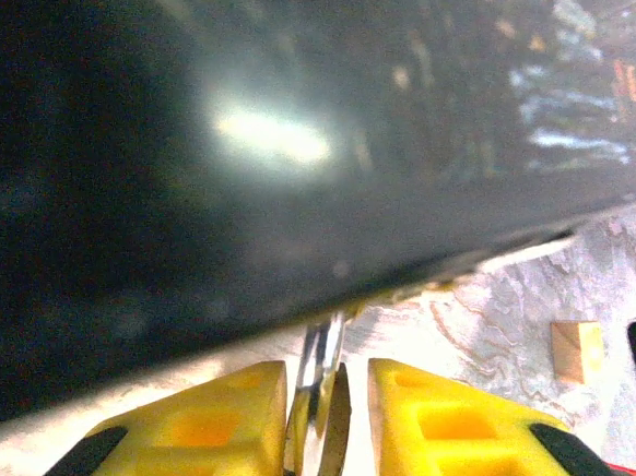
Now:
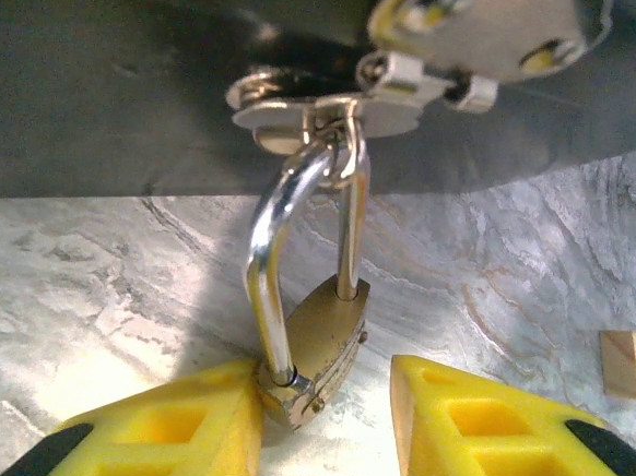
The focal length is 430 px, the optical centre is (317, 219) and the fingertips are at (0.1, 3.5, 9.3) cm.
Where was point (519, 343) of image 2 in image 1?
[482, 347]
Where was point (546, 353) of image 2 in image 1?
[505, 352]
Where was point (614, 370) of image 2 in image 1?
[563, 358]
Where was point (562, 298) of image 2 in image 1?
[518, 298]
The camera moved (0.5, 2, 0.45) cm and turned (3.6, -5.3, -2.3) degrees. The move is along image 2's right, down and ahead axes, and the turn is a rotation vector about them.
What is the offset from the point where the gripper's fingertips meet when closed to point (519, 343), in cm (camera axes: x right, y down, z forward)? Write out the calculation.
In image 1: (482, 347)
Lens distortion: small
Without the rotation = (482, 347) rotated by (-3.6, 5.3, 2.3) degrees = (527, 391)
Disparity in y = 391 - 343 = 48 px
Pixels from centre = 391 - 219 = 172 px
Depth = (focal length × move down - pixels from centre × move ahead) / disparity = (430 × 2 - 172 × 0.45) / 48 = (860 - 77.4) / 48 = 782.6 / 48 = 16.3 cm
Right of the camera = (x - centre x) × depth / focal length = (519 - 317) × 16.3 / 430 = 7.7 cm
Down from the camera = (y - centre y) × depth / focal length = (343 - 219) × 16.3 / 430 = 4.7 cm
From the fingertips = (right, down, depth) - fingertips = (7.7, 4.7, 16.3) - (0.1, 3.5, 9.3) = (7.6, 1.2, 7.0) cm
Between the fingers? no
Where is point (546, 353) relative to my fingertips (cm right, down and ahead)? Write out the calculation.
In image 1: (505, 352)
Lens distortion: small
Without the rotation = (505, 352) rotated by (-3.6, 5.3, 2.3) degrees = (553, 398)
Disparity in y = 398 - 353 = 45 px
Pixels from centre = 398 - 219 = 179 px
Depth = (focal length × move down - pixels from centre × move ahead) / disparity = (430 × 2 - 179 × 0.45) / 45 = (860 - 80.55) / 45 = 779.45 / 45 = 17.3 cm
Right of the camera = (x - centre x) × depth / focal length = (546 - 317) × 17.3 / 430 = 9.2 cm
Down from the camera = (y - centre y) × depth / focal length = (353 - 219) × 17.3 / 430 = 5.4 cm
From the fingertips = (right, down, depth) - fingertips = (9.2, 5.4, 17.3) - (0.1, 3.5, 9.3) = (9.1, 1.9, 8.0) cm
Between the fingers? no
